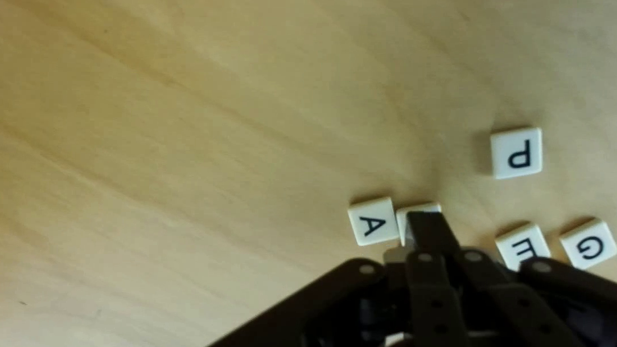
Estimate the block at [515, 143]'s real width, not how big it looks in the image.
About 19 mm.
